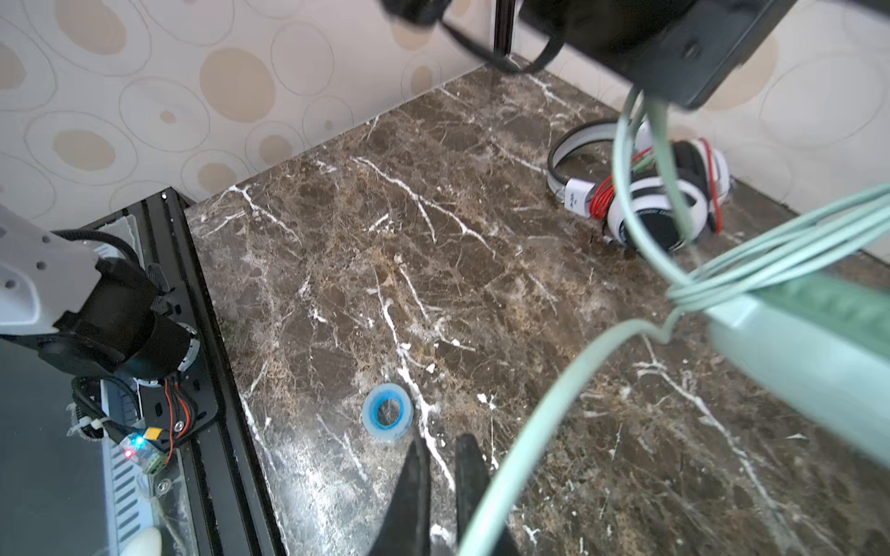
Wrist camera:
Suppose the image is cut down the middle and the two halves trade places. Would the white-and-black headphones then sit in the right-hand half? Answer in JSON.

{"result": "no"}

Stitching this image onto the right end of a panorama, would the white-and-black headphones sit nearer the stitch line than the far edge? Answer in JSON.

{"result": "no"}

